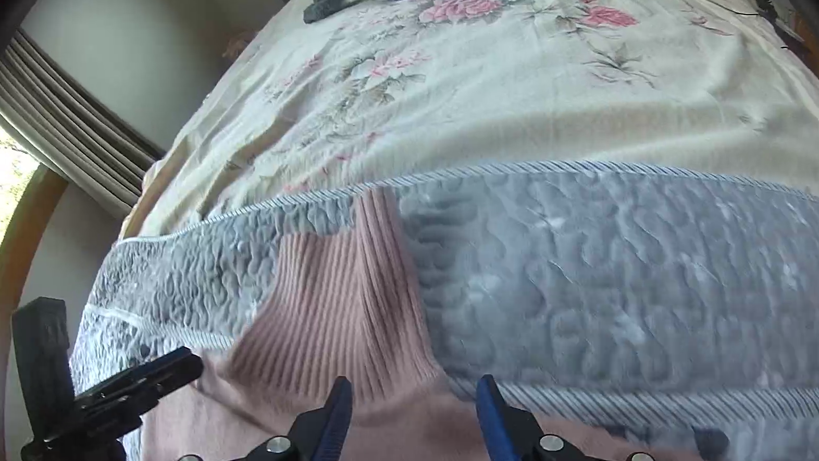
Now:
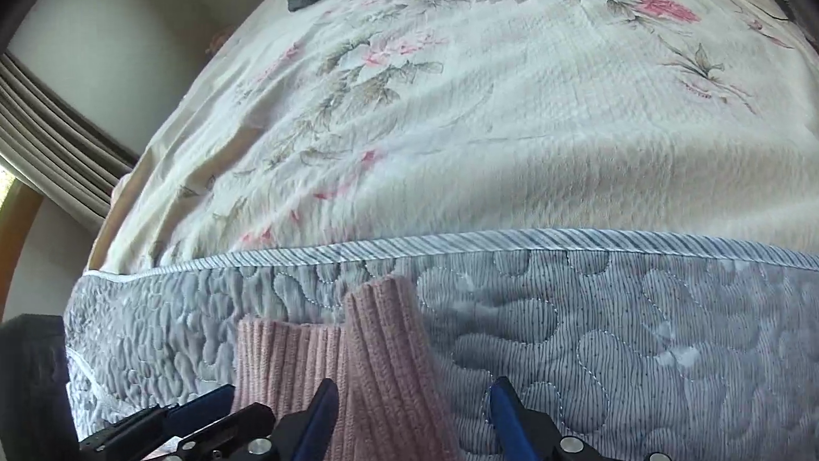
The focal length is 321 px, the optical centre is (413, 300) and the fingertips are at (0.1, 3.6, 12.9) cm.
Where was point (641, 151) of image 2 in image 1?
[535, 119]
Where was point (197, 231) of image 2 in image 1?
[245, 189]
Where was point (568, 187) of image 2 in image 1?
[487, 145]
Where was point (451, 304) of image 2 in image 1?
[416, 211]
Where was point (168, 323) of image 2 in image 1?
[220, 250]
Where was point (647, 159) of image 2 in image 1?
[535, 123]
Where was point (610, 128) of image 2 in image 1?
[521, 109]
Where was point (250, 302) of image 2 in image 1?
[289, 227]
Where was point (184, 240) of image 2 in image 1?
[233, 196]
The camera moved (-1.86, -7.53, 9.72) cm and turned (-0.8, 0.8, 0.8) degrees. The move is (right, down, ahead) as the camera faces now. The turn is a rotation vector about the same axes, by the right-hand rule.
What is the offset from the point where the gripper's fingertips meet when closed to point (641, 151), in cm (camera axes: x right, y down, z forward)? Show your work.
In image 1: (535, 119)
Lens distortion: too large to triangulate
Depth ≈ 11.3 cm
Right of the camera ≈ 11.0 cm
Down from the camera ≈ -7.2 cm
Offset = (right, down, depth) − fingertips = (11.0, -7.2, 11.3) − (0.1, 3.6, 12.9) = (10.9, -10.8, -1.6) cm
Would closing now pinch that exact spot? no
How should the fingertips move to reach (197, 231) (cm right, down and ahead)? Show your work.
In image 1: (245, 189)
Lens distortion: too large to triangulate
Depth ≈ 23.5 cm
Right of the camera ≈ -19.5 cm
Down from the camera ≈ -6.2 cm
Offset = (right, down, depth) − fingertips = (-19.5, -6.2, 23.5) − (0.1, 3.6, 12.9) = (-19.6, -9.8, 10.6) cm
Would closing now pinch that exact spot? no
